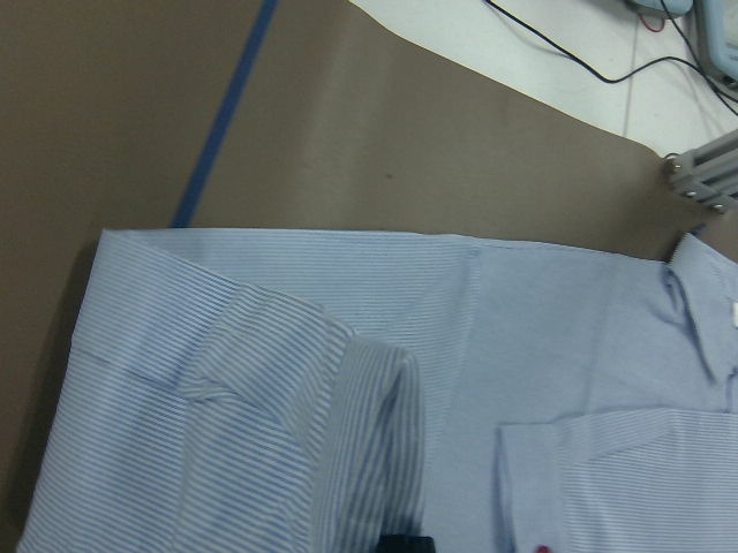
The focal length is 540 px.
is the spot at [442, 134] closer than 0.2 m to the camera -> No.
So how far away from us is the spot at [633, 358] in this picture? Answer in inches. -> It's roughly 16 in from the lens.
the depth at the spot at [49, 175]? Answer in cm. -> The camera is 31 cm from the spot at [49, 175].
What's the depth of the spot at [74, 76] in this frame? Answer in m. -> Looks like 0.33 m.
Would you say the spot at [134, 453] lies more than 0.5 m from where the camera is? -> No.
